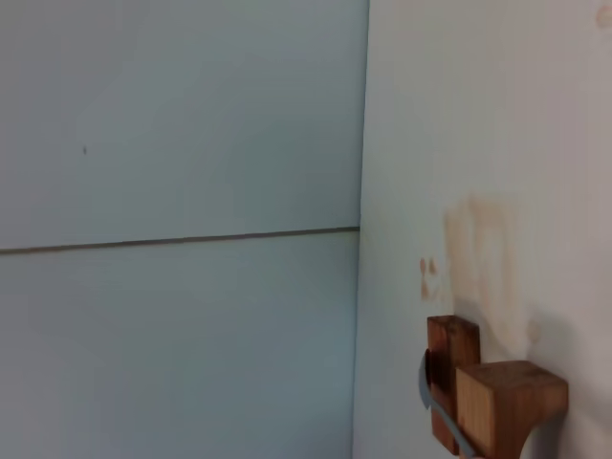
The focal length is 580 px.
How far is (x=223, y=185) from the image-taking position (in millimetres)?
456

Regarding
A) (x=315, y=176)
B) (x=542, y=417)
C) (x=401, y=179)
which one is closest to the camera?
(x=542, y=417)

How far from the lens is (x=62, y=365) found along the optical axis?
0.455 m

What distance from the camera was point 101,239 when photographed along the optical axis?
0.441 metres

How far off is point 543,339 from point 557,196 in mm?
56

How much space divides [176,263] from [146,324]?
0.055 metres

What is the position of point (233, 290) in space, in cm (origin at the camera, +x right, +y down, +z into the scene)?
(-6.5, 4.9, 48.1)

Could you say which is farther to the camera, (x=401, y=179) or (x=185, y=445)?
(x=185, y=445)

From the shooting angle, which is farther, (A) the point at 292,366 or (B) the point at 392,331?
(A) the point at 292,366

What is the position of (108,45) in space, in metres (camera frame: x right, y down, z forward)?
(-0.144, -0.131, 0.414)

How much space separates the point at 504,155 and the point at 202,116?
0.856 ft

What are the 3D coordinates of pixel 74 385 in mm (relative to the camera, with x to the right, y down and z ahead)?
(-188, 122, 461)

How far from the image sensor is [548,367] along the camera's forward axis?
22.1 cm

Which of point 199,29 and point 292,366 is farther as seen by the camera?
point 292,366

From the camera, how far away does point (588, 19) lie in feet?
0.617

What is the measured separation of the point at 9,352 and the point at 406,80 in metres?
0.352

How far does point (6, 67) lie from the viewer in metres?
0.400

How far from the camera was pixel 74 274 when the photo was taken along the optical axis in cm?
44.2

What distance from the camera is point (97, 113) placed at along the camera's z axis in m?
0.421

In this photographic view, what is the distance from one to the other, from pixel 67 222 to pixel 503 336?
32.2cm

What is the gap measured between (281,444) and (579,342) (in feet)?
1.286

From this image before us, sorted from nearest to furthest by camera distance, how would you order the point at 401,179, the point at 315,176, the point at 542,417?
the point at 542,417
the point at 401,179
the point at 315,176

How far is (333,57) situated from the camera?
0.460m
